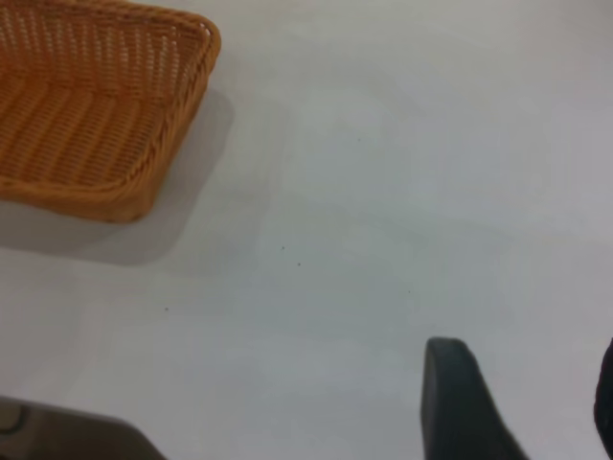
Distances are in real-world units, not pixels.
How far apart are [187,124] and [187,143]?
70mm

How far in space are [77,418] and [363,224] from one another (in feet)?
0.86

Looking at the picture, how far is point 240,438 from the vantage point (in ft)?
1.32

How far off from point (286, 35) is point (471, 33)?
192 mm

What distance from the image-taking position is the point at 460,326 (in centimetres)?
44.7

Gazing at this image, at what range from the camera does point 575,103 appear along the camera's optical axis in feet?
1.85

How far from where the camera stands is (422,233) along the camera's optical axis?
1.601 ft

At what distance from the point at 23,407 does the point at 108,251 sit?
0.13 metres

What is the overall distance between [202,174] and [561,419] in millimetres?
341

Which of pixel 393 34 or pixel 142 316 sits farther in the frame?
pixel 393 34

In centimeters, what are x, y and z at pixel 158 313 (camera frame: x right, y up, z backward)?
(-10.9, -6.1, -44.7)

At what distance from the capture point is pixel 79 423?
40.7 centimetres

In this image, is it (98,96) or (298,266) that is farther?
(98,96)

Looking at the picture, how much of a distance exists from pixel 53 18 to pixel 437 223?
14.79 inches

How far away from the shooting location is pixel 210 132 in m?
0.54

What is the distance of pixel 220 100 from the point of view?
0.56 metres

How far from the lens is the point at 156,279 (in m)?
0.46

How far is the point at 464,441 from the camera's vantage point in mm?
87

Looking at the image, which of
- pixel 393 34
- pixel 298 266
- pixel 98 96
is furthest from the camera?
pixel 393 34

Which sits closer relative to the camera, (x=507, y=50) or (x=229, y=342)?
(x=229, y=342)

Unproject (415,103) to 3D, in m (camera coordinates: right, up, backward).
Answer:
(0.109, 0.125, -0.561)

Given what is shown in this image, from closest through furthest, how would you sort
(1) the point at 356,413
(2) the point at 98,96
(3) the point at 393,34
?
(1) the point at 356,413 → (2) the point at 98,96 → (3) the point at 393,34

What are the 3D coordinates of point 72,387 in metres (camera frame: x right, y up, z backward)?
(-0.163, -0.109, -0.417)
